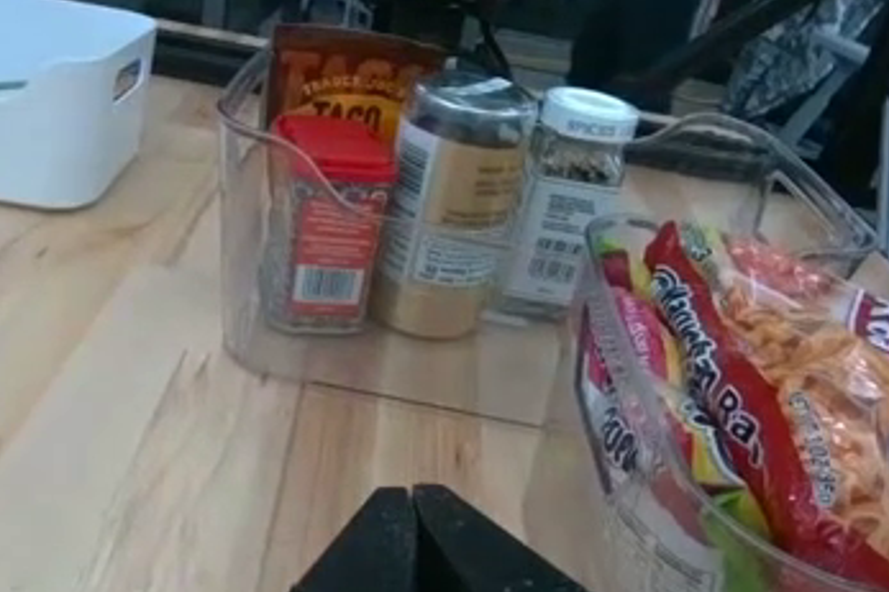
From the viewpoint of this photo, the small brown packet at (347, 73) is 38.3 cm away.
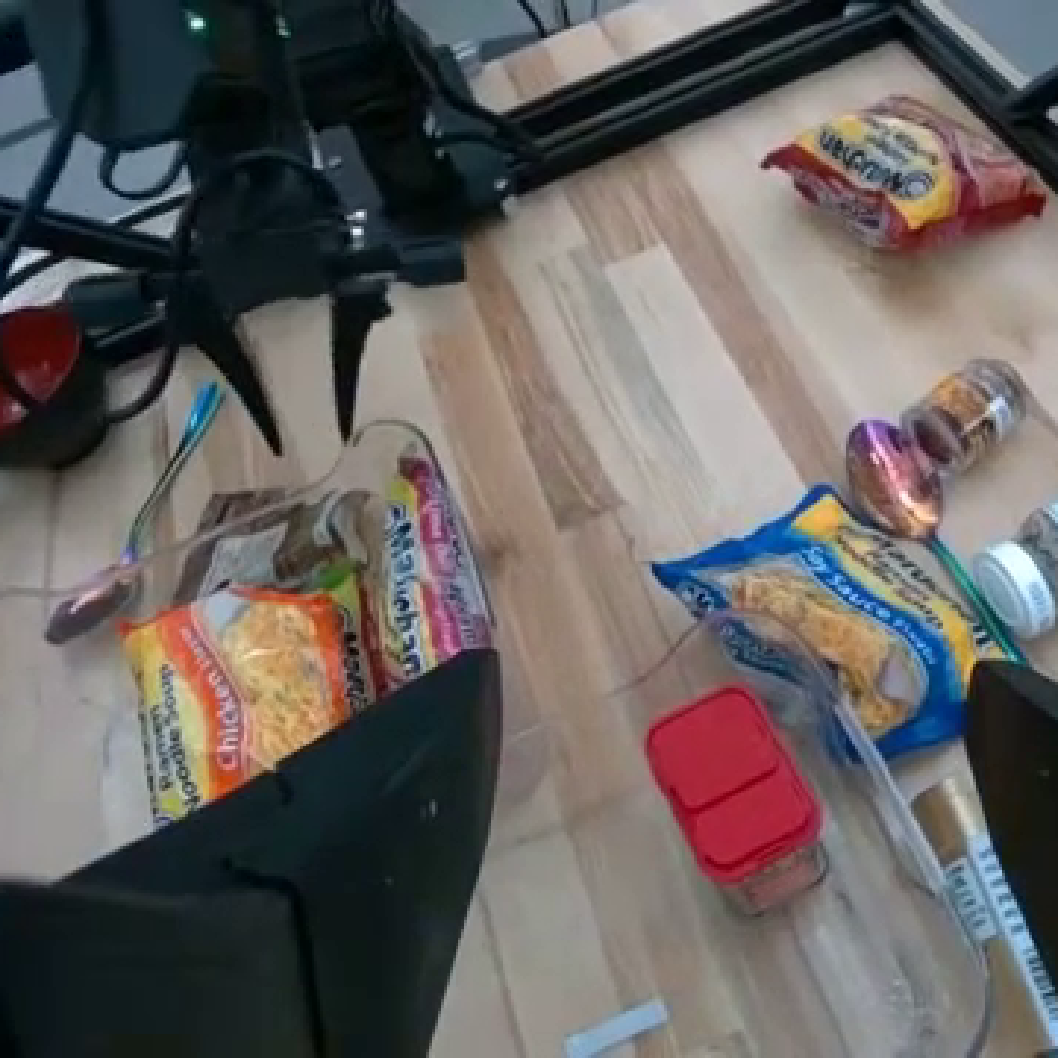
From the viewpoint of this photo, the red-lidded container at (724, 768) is 35.1 cm away.
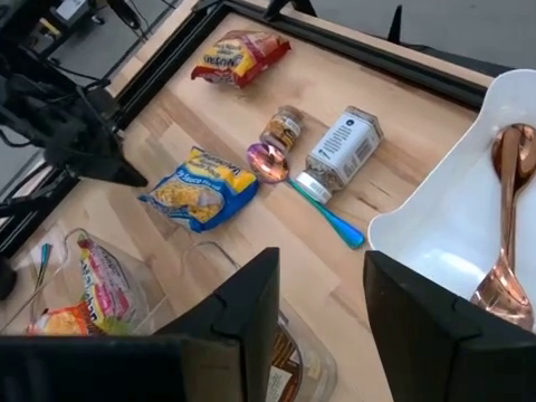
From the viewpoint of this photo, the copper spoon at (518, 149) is 32.8 cm away.
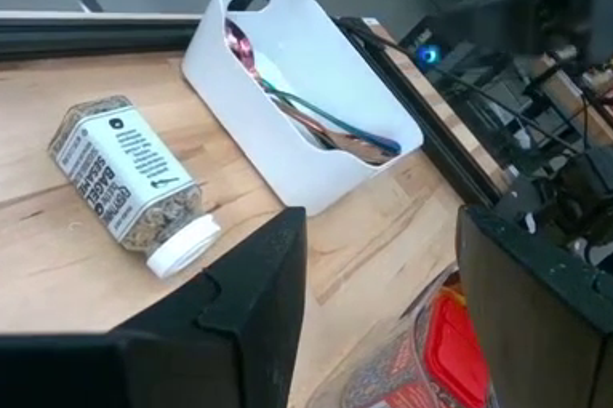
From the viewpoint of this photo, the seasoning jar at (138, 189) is 28.5 cm away.
